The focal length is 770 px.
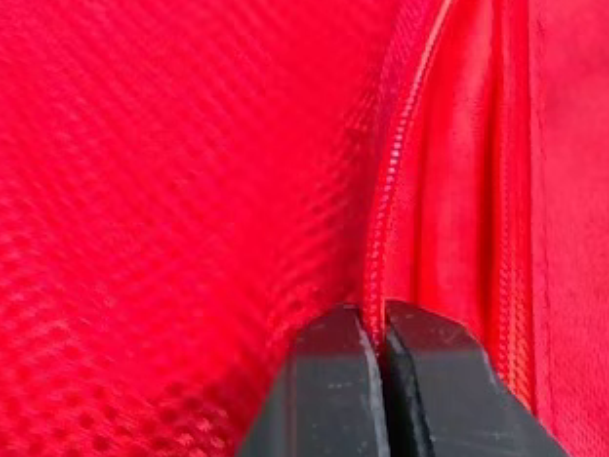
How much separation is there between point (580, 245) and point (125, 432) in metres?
0.07

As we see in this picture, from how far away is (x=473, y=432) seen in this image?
0.07m

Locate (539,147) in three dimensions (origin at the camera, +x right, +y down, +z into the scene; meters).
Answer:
(0.039, -0.013, 0.126)

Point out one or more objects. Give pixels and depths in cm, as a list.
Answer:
- long red cloth pouch (26, 235): 12.0 cm

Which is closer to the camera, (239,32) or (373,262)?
(373,262)

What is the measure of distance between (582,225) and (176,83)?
0.238ft

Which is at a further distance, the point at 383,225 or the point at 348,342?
the point at 383,225

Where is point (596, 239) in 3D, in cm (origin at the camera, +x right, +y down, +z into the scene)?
(4.6, 0.2, 11.9)

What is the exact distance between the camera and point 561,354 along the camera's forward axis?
10.7 centimetres

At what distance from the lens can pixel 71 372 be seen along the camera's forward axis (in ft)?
0.35

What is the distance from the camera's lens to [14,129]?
0.438 ft

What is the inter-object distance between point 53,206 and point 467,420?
0.08 metres

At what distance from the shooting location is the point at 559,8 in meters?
0.14

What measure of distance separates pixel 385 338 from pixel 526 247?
0.04 m

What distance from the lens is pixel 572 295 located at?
4.43 inches

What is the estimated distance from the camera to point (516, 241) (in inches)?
4.50

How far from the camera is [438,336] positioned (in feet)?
0.26
